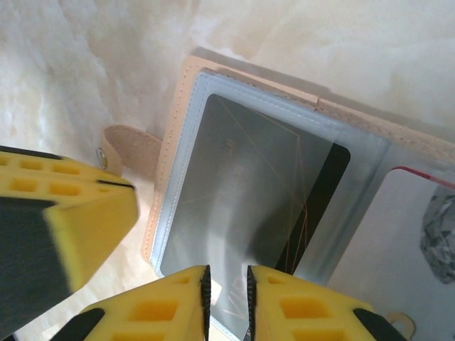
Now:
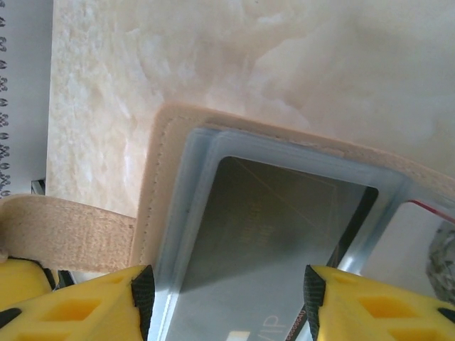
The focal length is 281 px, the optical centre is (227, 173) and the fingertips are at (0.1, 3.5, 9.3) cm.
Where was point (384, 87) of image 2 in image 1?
[344, 35]
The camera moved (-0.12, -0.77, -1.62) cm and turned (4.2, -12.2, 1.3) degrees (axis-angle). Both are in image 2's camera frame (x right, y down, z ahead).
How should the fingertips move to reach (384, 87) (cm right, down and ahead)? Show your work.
Match in image 1: (344, 35)
Lens distortion: small
With the camera's turn undone = (344, 35) rotated by (-4.2, 12.2, -1.3) degrees = (413, 42)
Shift in y = 42 - 87 = -45 px
Pixels from centre = 42 - 173 = -131 px
Depth = (focal length * move down - pixels from centre * move ahead) / shift = (281 * (-0.77) - (-131) * (-1.62)) / (-45) = (-216.37 - 212.22) / (-45) = -428.59 / (-45) = 9.5 cm
Right of the camera = (x - centre x) * depth / focal length = (384 - 227) * 9.5 / 281 = 5.3 cm
Down from the camera = (y - centre y) * depth / focal length = (87 - 173) * 9.5 / 281 = -2.9 cm
Offset = (right, down, depth) - fingertips = (5.3, -2.9, 9.5) - (0.1, 3.5, 9.3) = (5.2, -6.4, 0.2) cm
Is that point where the fingertips would close? no
